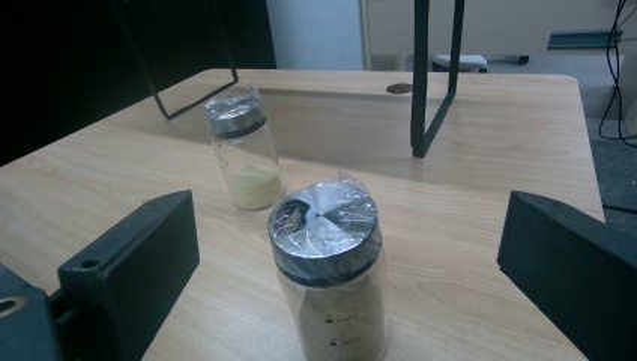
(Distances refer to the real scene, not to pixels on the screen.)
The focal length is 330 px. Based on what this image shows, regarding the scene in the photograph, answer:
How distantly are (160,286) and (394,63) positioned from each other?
2.323 meters

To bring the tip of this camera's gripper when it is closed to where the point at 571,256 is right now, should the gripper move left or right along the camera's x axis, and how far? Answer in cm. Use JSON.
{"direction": "right", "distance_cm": 4.8}

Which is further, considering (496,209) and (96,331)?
(496,209)

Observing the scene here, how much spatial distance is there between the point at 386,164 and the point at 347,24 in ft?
5.225

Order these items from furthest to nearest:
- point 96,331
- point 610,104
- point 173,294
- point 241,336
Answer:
point 610,104, point 241,336, point 173,294, point 96,331

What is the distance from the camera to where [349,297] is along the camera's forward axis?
7.53 inches

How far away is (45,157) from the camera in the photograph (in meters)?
0.666

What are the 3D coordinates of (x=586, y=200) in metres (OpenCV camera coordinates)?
(0.282, 0.020, 0.341)

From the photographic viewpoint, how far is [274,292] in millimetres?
305

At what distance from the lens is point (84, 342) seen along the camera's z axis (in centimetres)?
6.1

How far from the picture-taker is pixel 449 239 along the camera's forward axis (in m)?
0.325

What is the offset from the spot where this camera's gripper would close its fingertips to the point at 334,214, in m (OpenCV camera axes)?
(0.001, 0.013, 0.085)

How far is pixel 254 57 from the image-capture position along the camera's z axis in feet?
5.576

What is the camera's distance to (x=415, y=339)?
0.249m

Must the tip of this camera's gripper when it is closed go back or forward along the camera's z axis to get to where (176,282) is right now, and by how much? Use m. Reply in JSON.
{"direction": "back", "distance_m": 0.028}

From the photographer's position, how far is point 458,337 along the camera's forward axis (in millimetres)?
245

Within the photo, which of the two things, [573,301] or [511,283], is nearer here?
[573,301]

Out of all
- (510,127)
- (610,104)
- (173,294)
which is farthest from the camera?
(610,104)

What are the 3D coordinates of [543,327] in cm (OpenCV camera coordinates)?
(16.8, 10.9, 24.2)

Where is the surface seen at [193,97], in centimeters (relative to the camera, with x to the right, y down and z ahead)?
(-32.3, -21.8, 84.4)

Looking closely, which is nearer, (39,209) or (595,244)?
(595,244)

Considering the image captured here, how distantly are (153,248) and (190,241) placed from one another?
0.017 meters

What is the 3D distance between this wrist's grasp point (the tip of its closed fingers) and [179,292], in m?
0.057

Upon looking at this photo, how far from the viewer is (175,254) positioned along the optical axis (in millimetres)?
82

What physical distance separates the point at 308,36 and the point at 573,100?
5.407 feet

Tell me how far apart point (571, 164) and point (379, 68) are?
177.4 centimetres
